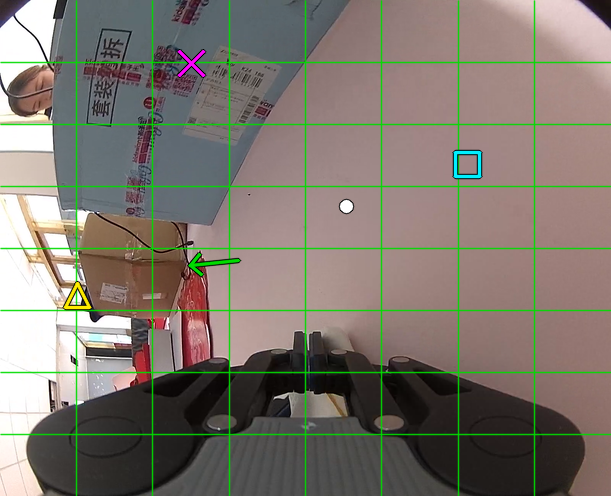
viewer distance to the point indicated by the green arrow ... 60.8 cm.
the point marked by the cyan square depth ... 11.4 cm.
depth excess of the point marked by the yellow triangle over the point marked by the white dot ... 355.2 cm.
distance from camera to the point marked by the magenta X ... 22.4 cm.
